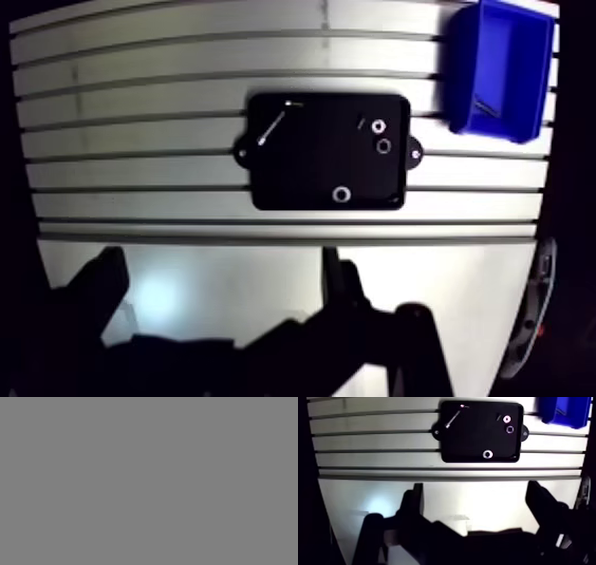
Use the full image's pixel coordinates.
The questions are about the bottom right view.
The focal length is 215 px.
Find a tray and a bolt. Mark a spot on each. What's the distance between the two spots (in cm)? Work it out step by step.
Tray: at (476, 441), depth ≈ 52.2 cm
Bolt: at (451, 419), depth ≈ 49.5 cm
Difference across the image ≈ 8.0 cm
Depth difference = 52.2 - 49.5 = 2.7 cm
Straight-line distance = sqrt(difference across the image^2 + depth difference^2) = sqrt(8.0^2 + 2.7^2) = 8.4 cm
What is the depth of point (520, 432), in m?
0.49
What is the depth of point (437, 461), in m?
0.55
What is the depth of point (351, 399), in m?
0.50
